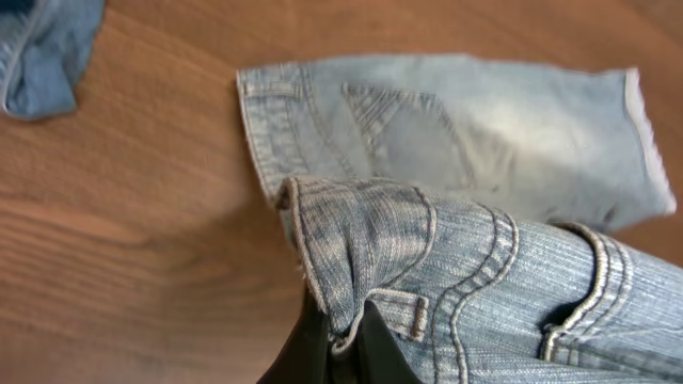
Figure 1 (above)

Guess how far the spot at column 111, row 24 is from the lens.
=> 28.1 cm
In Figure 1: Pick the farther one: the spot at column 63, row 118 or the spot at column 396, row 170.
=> the spot at column 396, row 170
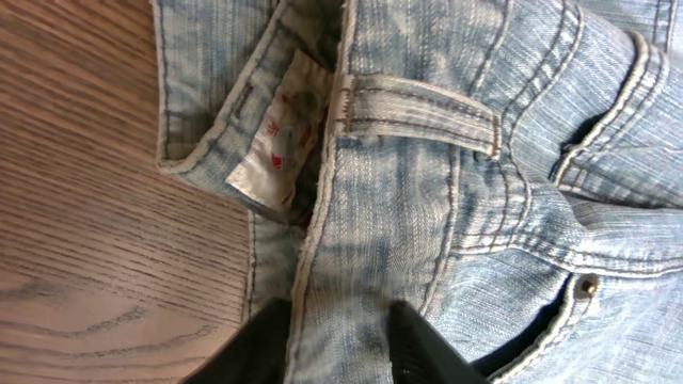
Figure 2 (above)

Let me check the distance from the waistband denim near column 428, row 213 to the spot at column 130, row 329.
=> 13.7 cm
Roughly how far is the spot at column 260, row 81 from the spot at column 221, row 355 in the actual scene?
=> 8.6 cm
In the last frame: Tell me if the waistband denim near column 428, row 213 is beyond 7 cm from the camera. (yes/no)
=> yes
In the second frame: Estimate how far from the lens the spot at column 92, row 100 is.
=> 12.2 cm
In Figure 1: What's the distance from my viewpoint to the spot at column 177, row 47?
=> 29.5 cm
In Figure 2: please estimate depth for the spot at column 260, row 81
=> 11.6 cm
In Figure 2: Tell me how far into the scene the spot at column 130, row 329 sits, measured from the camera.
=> 15.0 cm
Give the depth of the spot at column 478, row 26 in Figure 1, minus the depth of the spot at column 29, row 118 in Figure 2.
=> 28.9 cm
